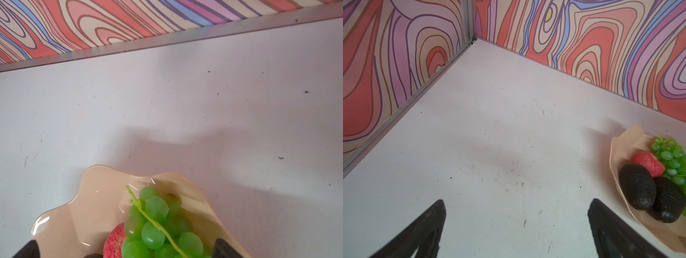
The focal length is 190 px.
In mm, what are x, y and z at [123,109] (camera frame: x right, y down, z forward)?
(-78, -28, 294)

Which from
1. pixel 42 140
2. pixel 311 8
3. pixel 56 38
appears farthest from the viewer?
pixel 56 38

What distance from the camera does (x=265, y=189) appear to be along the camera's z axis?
0.216 m

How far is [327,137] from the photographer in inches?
8.73

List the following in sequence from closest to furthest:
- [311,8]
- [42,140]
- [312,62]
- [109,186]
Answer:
[109,186]
[312,62]
[311,8]
[42,140]

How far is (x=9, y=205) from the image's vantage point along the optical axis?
0.290 metres

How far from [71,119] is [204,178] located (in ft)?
0.797

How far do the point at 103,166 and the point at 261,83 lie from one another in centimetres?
20.3

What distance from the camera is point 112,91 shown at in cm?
31.3

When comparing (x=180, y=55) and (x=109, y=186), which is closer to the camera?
(x=109, y=186)

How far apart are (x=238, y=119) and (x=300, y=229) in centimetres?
11.1

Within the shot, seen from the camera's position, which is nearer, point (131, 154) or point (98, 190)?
point (98, 190)

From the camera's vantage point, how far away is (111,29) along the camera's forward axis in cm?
34.8

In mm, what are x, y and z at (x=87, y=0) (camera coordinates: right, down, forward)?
(-141, -201, 305)

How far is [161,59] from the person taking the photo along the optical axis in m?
0.307

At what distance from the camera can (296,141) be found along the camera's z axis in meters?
0.226

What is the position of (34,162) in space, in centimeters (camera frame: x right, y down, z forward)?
(-25.9, 5.8, 30.8)

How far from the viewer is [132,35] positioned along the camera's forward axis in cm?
35.5

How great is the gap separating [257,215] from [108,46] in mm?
354

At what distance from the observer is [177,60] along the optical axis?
0.298 meters

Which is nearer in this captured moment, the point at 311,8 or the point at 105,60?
the point at 311,8

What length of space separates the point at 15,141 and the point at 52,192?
16.8cm

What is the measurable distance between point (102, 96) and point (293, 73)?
0.841ft
